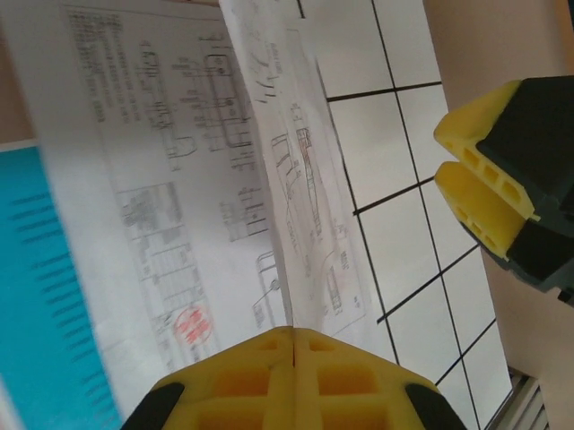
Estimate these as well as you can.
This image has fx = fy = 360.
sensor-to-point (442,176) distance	22 cm
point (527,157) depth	14 cm
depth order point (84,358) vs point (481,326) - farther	point (481,326)
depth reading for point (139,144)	21 cm
